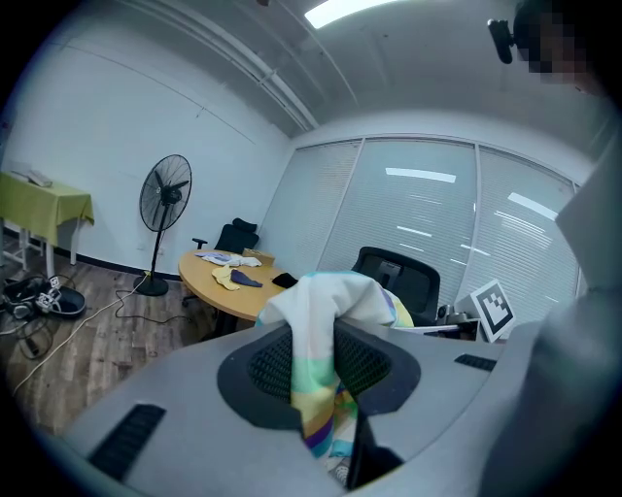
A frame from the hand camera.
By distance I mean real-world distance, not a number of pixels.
the point at (278, 154) to the point at (378, 206) dist - 1.77 m
proximity winner the point at (207, 187) vs the cloth seen at (321, 319) - The cloth seen at (321, 319)
relative depth the point at (298, 111) wrt the point at (330, 210) - 0.21 m
the point at (278, 154) distance from lens - 2.01 m
excess range of the point at (378, 206) relative to the point at (419, 286) - 0.74 m
